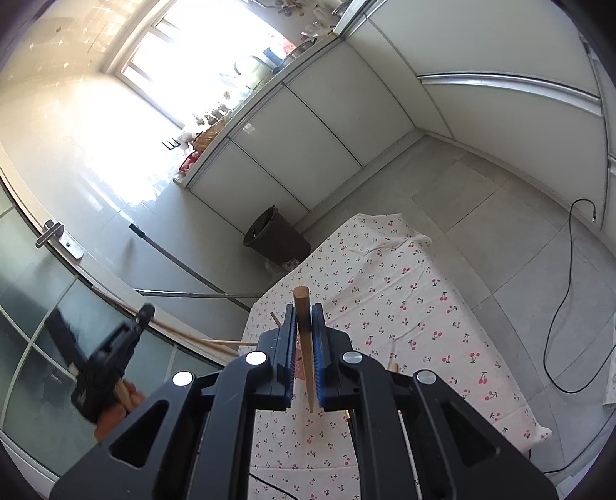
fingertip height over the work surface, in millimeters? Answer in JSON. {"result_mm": 269}
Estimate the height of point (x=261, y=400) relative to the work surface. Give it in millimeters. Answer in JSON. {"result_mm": 306}
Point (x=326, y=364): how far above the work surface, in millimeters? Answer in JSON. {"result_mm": 292}
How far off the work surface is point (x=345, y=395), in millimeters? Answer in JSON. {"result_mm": 290}
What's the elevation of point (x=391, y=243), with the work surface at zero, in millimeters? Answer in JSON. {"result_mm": 0}
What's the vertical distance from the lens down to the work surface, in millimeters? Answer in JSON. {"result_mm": 350}
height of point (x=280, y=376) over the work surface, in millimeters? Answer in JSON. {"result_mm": 301}
